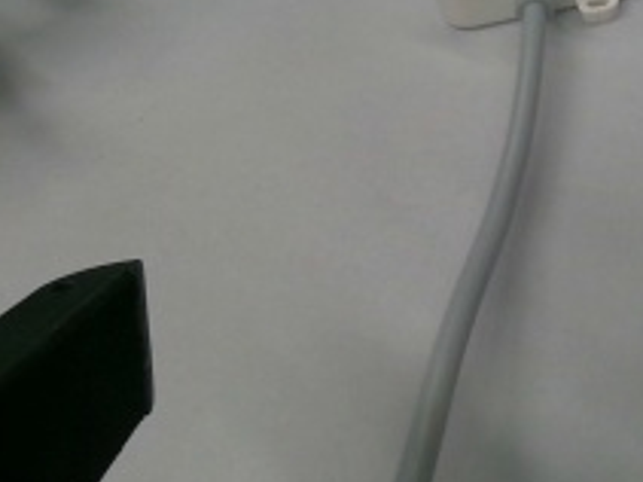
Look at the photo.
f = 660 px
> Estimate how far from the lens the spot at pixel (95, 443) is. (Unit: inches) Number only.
3
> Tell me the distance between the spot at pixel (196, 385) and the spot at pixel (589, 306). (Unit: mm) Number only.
109
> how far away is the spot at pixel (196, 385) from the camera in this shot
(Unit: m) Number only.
0.19
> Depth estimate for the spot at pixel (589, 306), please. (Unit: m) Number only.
0.15
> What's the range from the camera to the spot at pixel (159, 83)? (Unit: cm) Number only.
29
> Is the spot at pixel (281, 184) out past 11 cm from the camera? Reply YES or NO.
YES
